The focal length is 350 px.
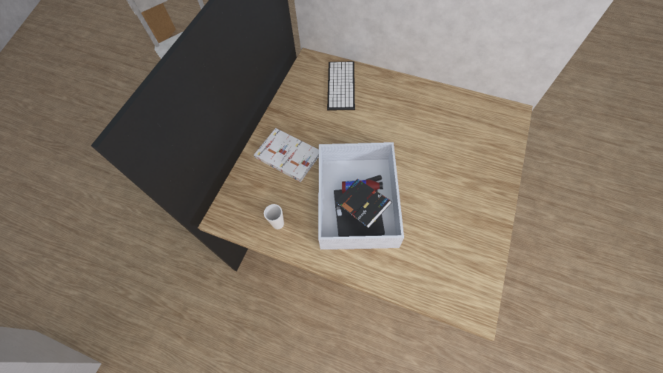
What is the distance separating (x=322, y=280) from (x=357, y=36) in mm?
1329

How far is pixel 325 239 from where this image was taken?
4.072 ft

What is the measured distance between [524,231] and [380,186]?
4.272 ft

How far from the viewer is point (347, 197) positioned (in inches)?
52.44

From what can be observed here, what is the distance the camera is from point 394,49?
5.390 feet

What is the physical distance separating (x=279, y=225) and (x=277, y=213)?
0.159 feet

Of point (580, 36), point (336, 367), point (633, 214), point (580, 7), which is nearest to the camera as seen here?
point (580, 7)

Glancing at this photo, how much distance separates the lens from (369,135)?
5.188ft

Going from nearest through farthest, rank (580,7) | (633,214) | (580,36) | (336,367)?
(580,7) < (580,36) < (336,367) < (633,214)

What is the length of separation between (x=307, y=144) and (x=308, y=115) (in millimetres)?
177

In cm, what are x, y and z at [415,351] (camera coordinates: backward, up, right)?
(-187.5, -87.9, 44.7)

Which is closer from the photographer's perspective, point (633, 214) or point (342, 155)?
point (342, 155)

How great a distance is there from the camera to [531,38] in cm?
136.0

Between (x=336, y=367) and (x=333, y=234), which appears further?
(x=336, y=367)

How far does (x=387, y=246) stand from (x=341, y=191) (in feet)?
0.933

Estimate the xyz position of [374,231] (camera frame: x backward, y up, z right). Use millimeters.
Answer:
(-1340, -170, 162)

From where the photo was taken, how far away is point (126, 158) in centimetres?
101.8

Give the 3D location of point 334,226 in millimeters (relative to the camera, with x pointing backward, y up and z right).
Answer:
(-1385, -158, 13)

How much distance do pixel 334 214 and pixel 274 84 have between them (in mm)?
803

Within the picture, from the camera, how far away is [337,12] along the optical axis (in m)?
1.584

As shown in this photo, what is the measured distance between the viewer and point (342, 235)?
1.336 meters

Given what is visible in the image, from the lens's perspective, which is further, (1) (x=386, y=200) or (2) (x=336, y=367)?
(2) (x=336, y=367)

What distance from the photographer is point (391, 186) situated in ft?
4.781
